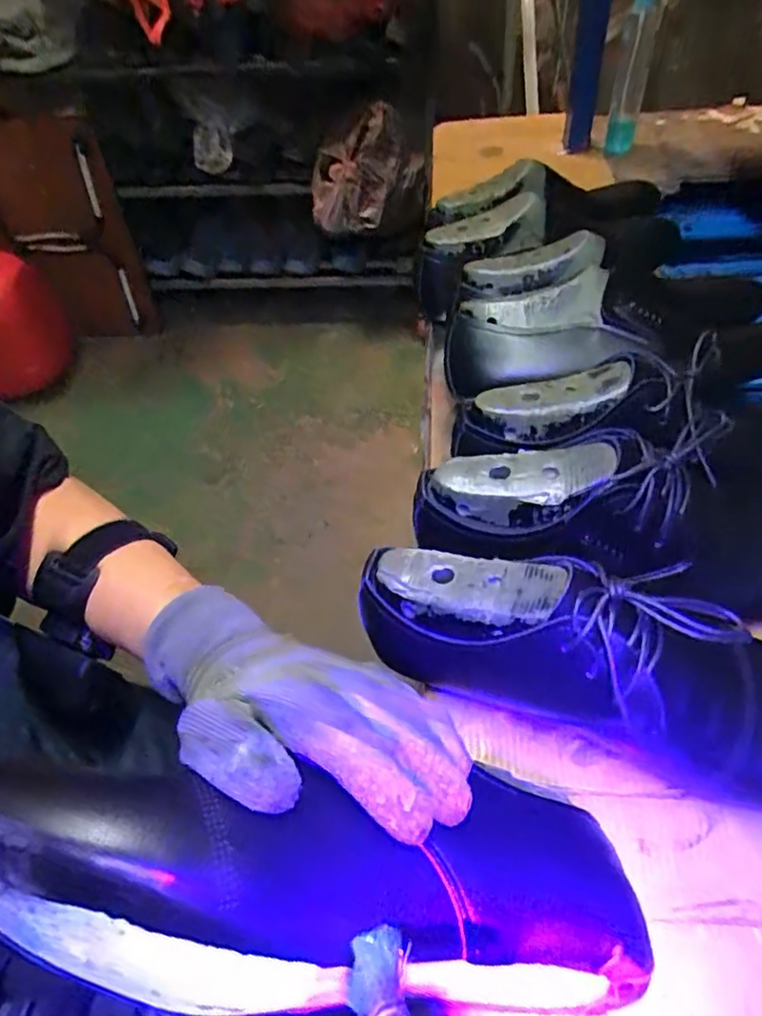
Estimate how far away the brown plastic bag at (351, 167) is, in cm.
144.7
